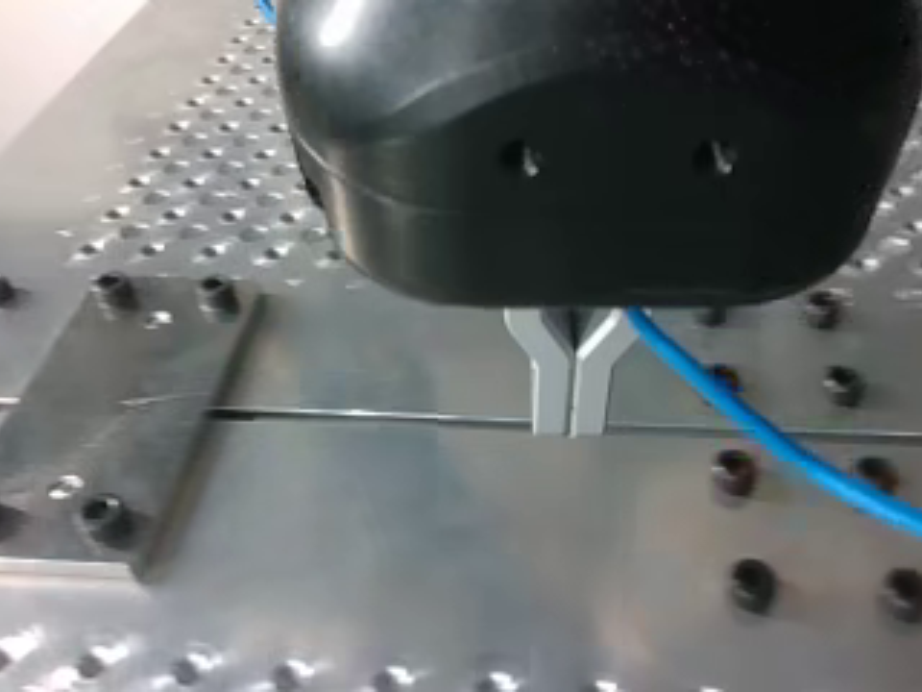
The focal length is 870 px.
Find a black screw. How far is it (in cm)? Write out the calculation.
Position in the image: (909, 595)
Opposite edges: (895, 619), (918, 572)
Span in the image = sqrt((918 - 895)^2 + (619 - 572)^2) = 52 px
Physical span: about 1.0 cm
Distance = focal length * physical span / span in the image = 870 * 1.0 / 52 = 16.7 cm
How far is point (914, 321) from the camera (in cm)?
24.2
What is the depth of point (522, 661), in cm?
17.2
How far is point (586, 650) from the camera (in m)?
0.17
